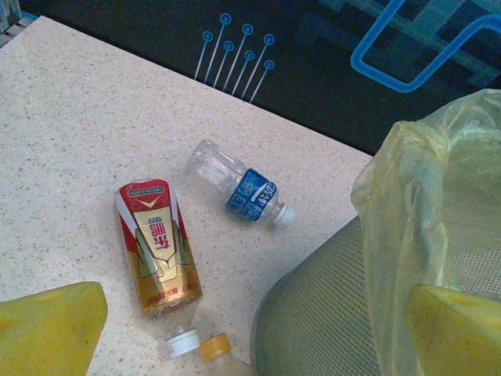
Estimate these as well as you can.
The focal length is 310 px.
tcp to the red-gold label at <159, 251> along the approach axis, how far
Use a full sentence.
Ignoring sideways offset, the red-gold label at <159, 251> is ahead of the fingertips along the tool axis by 0.174m.
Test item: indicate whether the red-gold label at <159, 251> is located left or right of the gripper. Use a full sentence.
Compared with the jaws, the red-gold label at <159, 251> is off to the left.
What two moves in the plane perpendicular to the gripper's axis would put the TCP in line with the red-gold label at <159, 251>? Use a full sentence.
To center the red-gold label at <159, 251> on the tool axis, the gripper moves 0.096m to the left and 0.123m down.
